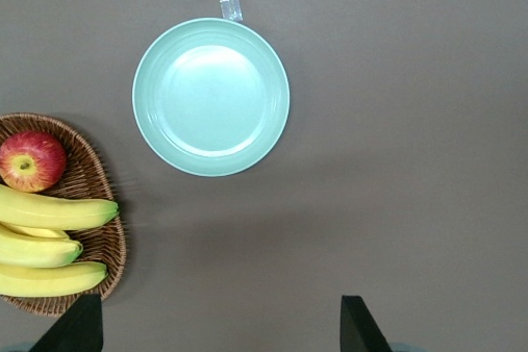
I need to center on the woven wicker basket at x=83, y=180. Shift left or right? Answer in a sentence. For alignment with the woven wicker basket at x=83, y=180, the direction of travel is left.
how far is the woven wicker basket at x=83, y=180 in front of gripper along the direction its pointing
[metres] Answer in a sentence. Only counting the approach direction, the woven wicker basket at x=83, y=180 is forward of the fingertip plane by 0.374 metres.
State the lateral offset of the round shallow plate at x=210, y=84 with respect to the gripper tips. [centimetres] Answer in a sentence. Seen from the wrist camera, the round shallow plate at x=210, y=84 is offset from the fingertips by 3.8 centimetres to the left.
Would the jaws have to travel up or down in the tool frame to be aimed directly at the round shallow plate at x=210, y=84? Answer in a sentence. In the end effector's frame, pointing straight at the round shallow plate at x=210, y=84 requires the gripper to move up.
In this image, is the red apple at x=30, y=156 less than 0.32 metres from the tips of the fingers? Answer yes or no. no
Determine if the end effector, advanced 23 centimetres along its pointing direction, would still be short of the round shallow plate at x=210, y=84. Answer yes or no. yes
